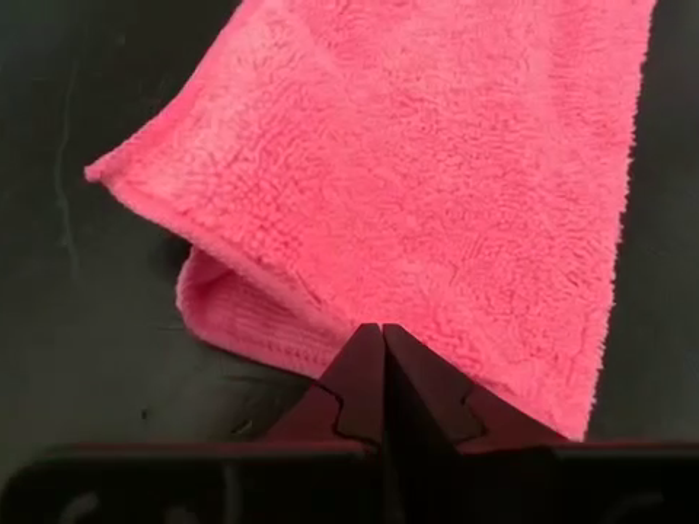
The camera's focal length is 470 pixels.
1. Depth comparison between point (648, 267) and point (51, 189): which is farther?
Point (648, 267)
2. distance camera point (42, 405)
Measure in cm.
11.1 centimeters
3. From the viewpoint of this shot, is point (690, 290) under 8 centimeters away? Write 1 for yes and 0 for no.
0
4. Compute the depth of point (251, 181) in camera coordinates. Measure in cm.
10.7 centimeters
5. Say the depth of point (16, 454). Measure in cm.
10.7 centimeters
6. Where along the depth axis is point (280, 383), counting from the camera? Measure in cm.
12.3 centimeters
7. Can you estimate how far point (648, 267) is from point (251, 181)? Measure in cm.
13.0 centimeters
